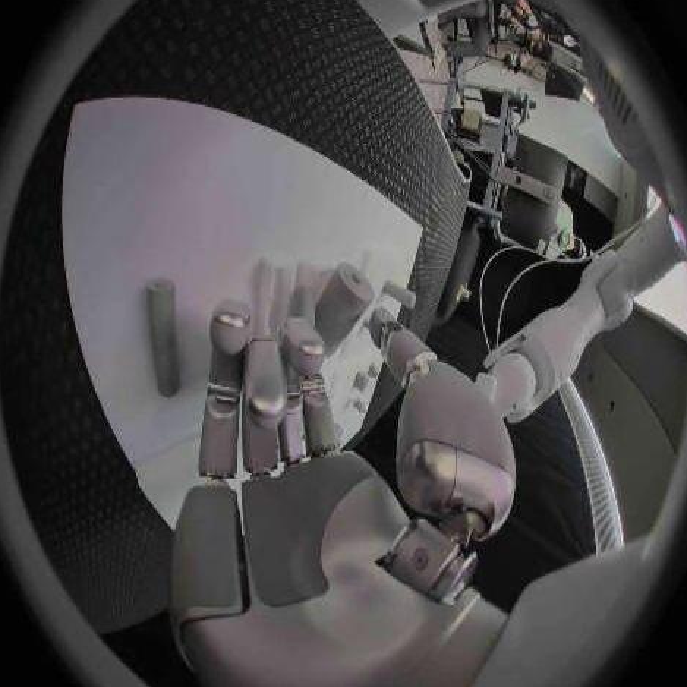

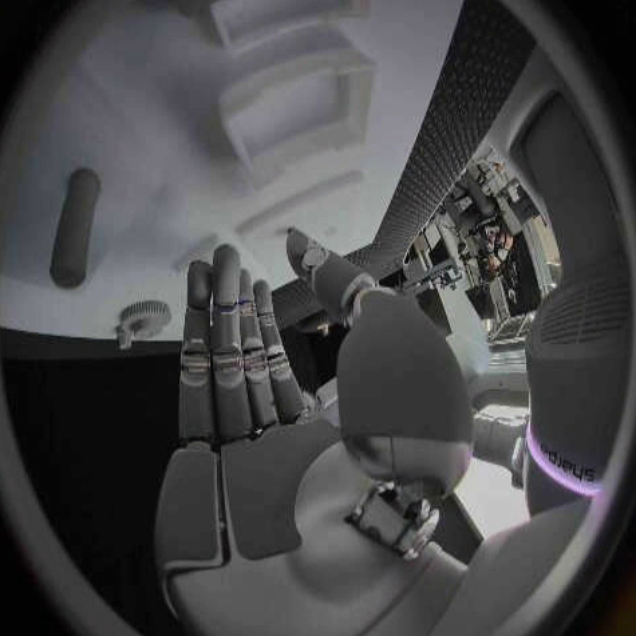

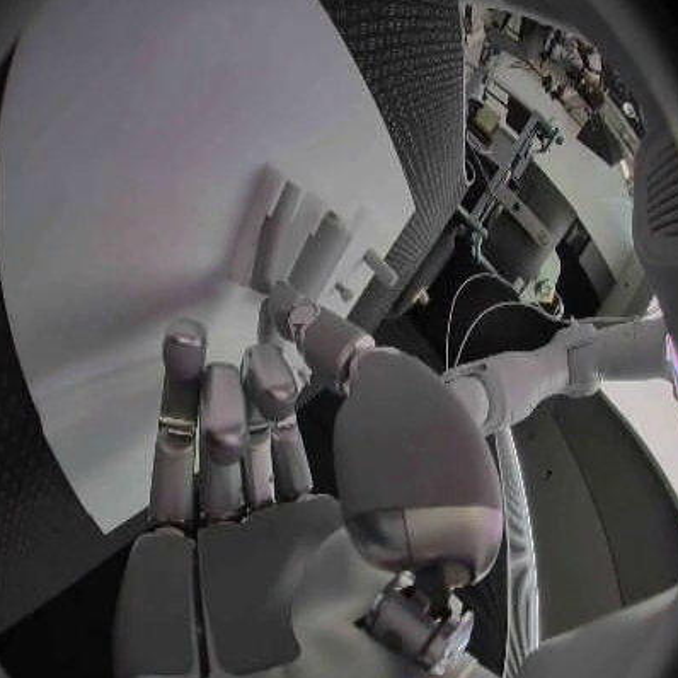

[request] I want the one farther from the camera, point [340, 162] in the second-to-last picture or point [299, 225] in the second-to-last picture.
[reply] point [299, 225] in the second-to-last picture
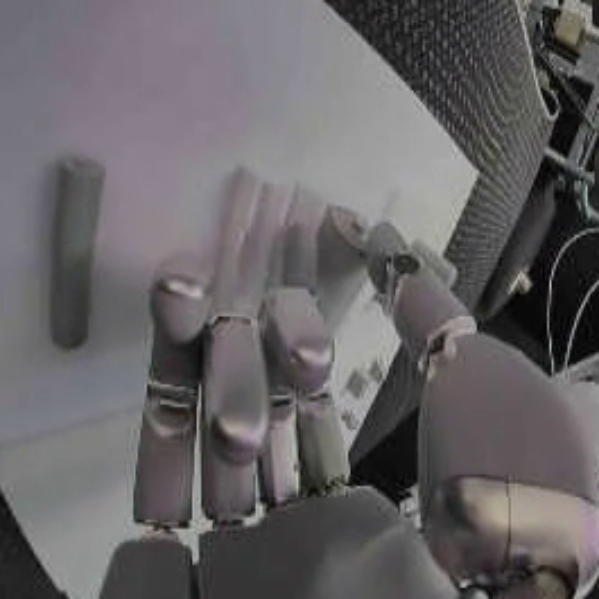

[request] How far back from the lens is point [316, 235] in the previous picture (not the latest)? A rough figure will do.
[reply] 15 centimeters
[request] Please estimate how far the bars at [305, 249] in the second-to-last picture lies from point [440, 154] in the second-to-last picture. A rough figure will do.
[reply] 29 centimeters
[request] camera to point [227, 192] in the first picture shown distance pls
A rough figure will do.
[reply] 9 centimeters
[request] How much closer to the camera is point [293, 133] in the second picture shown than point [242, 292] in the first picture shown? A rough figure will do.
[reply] 4 centimeters
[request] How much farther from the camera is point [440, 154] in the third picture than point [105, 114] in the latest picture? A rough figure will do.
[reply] 21 centimeters
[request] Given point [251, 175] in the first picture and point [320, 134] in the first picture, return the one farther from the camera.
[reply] point [320, 134] in the first picture
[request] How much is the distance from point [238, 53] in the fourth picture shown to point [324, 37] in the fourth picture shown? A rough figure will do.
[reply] 4 centimeters
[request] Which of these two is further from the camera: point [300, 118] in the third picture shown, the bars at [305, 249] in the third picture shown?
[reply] the bars at [305, 249] in the third picture shown
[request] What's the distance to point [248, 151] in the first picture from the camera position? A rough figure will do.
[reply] 9 centimeters
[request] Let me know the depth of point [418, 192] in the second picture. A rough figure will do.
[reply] 20 centimeters
